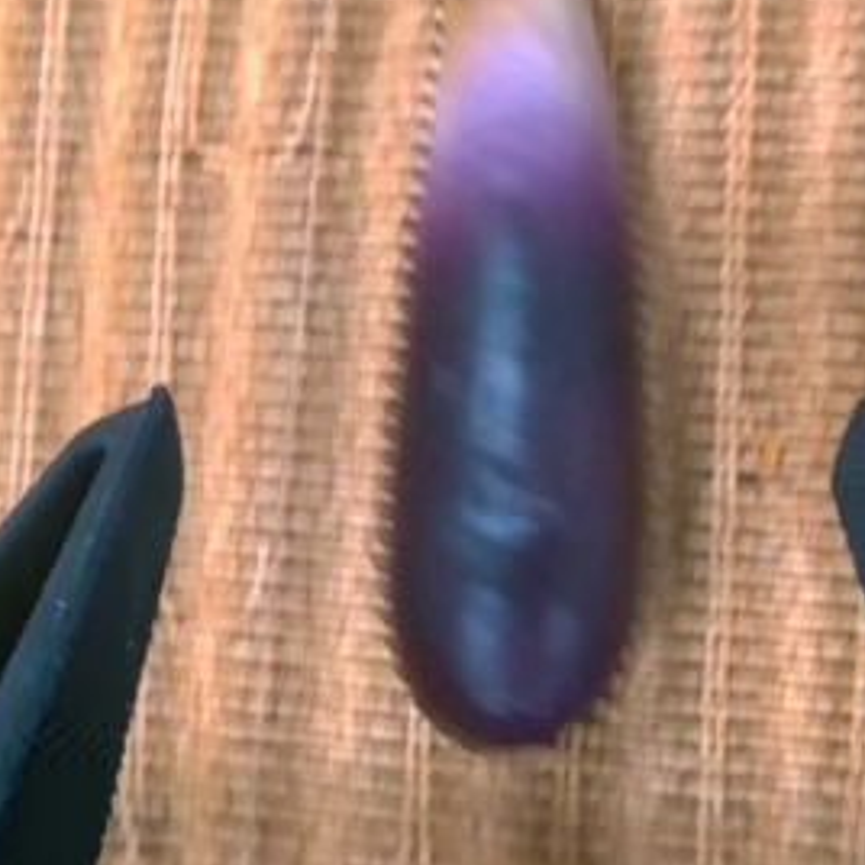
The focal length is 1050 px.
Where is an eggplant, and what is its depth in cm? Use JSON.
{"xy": [514, 411], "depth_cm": 17.3}
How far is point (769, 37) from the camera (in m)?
0.203
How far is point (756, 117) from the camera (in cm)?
20.3
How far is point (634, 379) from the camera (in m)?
0.182
